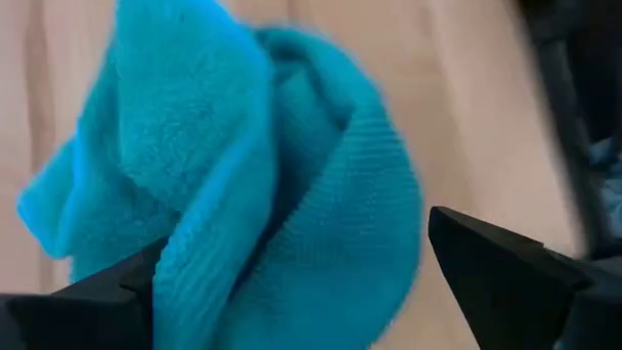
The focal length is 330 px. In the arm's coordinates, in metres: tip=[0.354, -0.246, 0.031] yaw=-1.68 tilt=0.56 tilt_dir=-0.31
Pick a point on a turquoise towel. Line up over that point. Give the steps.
Turquoise towel: pixel (272, 162)
Going straight down, the gripper lands at: (328, 226)
Gap right in the image ≈ -0.019 m
Gap up in the image ≈ 0.015 m
Image right, in the arm's axes = (cos(yaw), sin(yaw)) = (cos(-1.68), sin(-1.68)) = (-0.109, -0.994)
Image up, in the arm's axes = (-sin(yaw), cos(yaw)) = (0.994, -0.109)
Move = gap right × image right + gap up × image up = -0.019 × (-0.109, -0.994) + 0.015 × (0.994, -0.109) = (0.017, 0.017) m
New position = tip + move = (0.354, -0.246) + (0.017, 0.017) = (0.371, -0.229) m
Length of the move = √(0.017² + 0.017²) = 0.024 m
Lined up before the move (within 0.02 m)? 0.024 ≥ 0.02, so no
